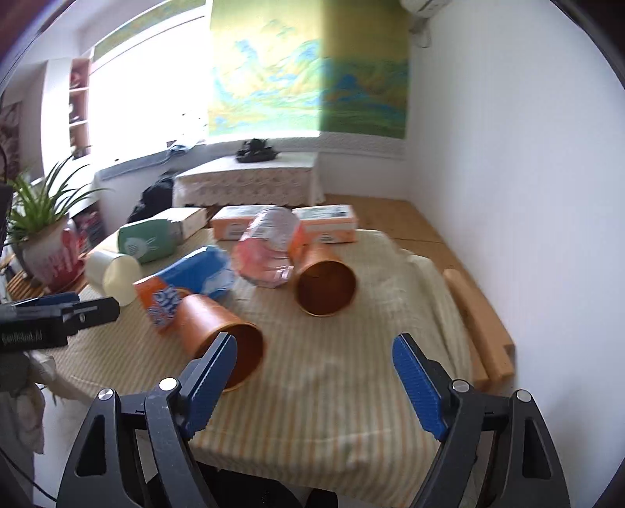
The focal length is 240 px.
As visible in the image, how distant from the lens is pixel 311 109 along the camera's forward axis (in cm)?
140.7

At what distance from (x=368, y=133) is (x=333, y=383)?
1.705m

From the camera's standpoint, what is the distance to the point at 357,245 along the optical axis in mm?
416

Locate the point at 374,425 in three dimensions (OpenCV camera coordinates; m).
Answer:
(0.051, 0.130, 0.168)

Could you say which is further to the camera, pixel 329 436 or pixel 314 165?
pixel 314 165

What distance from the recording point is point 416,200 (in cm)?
155.6

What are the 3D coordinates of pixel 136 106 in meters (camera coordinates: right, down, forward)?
(-1.677, -1.558, 1.412)

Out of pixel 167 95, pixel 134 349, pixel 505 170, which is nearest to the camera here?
pixel 134 349

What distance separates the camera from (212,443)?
151 mm

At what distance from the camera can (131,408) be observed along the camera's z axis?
55mm

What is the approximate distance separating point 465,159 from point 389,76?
90.0 cm

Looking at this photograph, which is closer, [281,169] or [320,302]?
[320,302]

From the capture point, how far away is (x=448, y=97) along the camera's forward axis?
36.18 inches

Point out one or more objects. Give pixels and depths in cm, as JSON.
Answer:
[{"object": "white cup", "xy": [113, 274], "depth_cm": 24.8}, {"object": "wooden strip", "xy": [480, 324], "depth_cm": 29.3}]

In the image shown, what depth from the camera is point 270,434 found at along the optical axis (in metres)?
0.165

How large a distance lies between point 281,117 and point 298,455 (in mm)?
1799

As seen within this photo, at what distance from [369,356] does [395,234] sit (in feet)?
3.559

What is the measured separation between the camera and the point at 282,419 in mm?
178
